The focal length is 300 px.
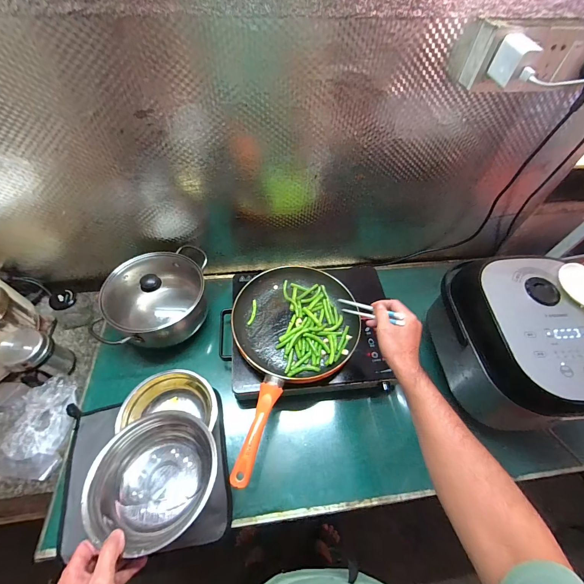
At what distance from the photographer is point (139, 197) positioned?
65.7cm

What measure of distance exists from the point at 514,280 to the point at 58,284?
44.91 inches

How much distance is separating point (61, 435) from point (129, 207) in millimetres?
511

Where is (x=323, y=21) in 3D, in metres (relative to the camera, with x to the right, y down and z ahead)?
(0.048, -0.404, 0.440)

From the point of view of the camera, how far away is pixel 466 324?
591 mm

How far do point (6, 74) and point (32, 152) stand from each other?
5.10 inches

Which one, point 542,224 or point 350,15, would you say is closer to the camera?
point 350,15

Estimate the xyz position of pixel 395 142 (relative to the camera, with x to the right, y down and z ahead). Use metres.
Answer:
(0.216, -0.313, 0.613)

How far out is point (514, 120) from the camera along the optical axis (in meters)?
0.611

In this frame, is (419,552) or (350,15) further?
(419,552)

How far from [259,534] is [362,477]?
896mm

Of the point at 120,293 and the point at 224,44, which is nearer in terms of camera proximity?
the point at 224,44

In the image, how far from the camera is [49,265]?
2.662 feet

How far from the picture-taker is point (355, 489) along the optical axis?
592 millimetres

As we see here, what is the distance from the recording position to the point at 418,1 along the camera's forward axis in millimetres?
434

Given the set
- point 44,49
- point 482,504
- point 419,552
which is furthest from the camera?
point 419,552

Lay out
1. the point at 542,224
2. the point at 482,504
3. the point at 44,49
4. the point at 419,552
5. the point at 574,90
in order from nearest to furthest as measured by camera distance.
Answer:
the point at 482,504
the point at 44,49
the point at 574,90
the point at 542,224
the point at 419,552

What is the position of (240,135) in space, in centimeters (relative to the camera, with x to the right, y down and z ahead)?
(-9.8, -30.2, 57.0)

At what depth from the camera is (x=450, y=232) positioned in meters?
0.894

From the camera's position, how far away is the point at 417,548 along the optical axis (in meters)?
1.066

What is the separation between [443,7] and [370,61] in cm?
11.9

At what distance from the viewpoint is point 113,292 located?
0.688 metres

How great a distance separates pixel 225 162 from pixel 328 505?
2.338ft
